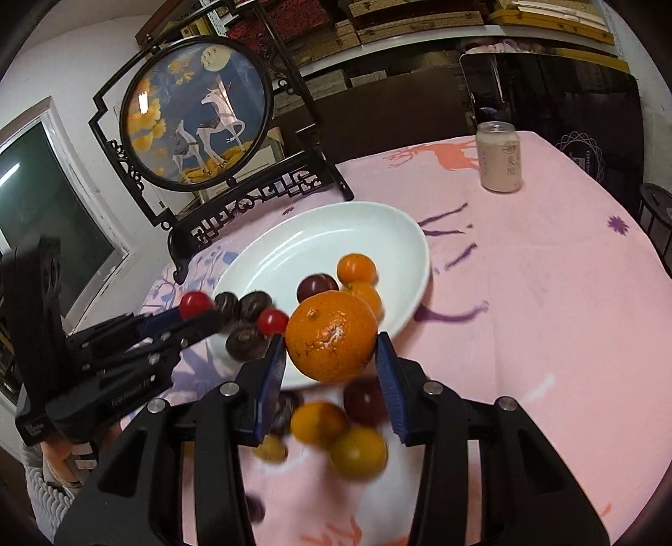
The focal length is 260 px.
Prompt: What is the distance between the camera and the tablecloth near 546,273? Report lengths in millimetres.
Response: 180 millimetres

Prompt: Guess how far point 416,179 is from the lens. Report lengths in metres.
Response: 0.391 metres

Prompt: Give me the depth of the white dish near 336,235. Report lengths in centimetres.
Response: 33.6 centimetres

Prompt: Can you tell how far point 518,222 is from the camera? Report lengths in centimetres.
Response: 23.8 centimetres

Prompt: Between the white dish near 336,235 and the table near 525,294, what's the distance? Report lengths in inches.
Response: 9.3 inches

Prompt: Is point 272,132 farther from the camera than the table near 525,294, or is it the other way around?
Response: Point 272,132

